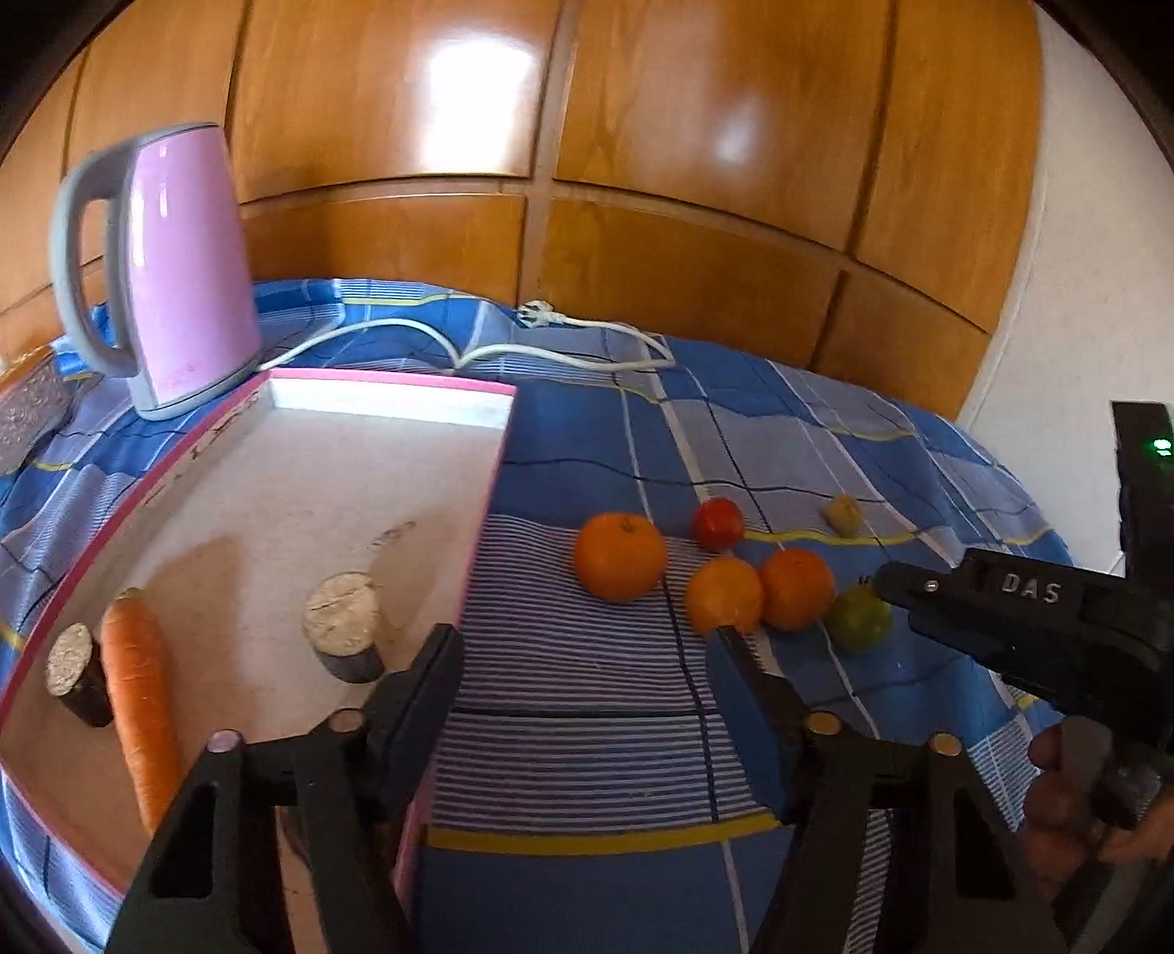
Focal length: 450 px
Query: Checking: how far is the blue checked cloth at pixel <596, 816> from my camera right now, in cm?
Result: Estimated at 12 cm.
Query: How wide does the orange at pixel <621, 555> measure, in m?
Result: Looks like 0.04 m.
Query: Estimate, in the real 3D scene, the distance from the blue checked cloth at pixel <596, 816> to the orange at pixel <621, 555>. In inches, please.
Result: The distance is about 4 in.
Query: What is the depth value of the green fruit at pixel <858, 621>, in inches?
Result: About 7 in from the camera.
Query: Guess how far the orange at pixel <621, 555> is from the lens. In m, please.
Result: 0.18 m from the camera.
